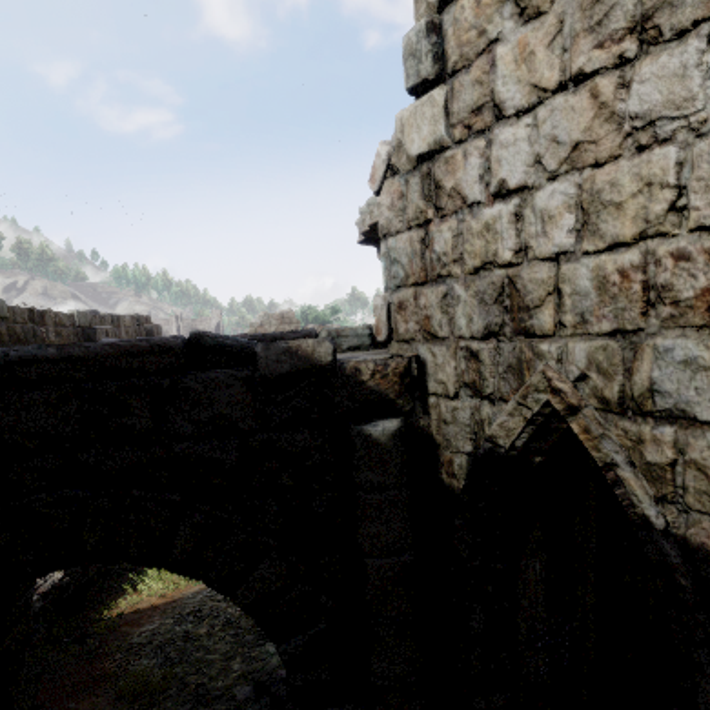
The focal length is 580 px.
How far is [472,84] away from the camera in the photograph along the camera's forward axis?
3.83 metres

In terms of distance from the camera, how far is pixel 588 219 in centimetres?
307

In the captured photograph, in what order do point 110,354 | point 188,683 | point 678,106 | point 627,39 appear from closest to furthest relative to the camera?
point 678,106
point 627,39
point 110,354
point 188,683

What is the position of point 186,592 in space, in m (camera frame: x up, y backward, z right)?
(-5.45, -12.84, -3.84)

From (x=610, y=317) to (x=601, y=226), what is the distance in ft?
1.49

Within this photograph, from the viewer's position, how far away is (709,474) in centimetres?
250

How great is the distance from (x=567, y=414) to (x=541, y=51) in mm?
1930

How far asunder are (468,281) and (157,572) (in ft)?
39.4

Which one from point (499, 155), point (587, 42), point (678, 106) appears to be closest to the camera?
point (678, 106)

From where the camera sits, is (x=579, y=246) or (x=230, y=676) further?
(x=230, y=676)

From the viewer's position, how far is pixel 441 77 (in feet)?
13.4

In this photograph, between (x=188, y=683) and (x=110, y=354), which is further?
(x=188, y=683)

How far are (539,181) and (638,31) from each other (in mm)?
786

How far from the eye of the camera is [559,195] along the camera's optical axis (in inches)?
127

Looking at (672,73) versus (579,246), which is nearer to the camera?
(672,73)

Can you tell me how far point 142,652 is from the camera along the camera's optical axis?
9.92 m

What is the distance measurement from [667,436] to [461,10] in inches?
113

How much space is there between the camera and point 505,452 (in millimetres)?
3697

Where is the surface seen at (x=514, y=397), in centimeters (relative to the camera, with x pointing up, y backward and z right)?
(-27, -353, 98)

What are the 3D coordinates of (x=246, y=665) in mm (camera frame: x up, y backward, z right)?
(-5082, -8980, -1775)

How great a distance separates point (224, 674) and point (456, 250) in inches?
313

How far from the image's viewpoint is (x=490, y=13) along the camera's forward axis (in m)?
3.65

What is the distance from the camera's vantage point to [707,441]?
2.51 meters
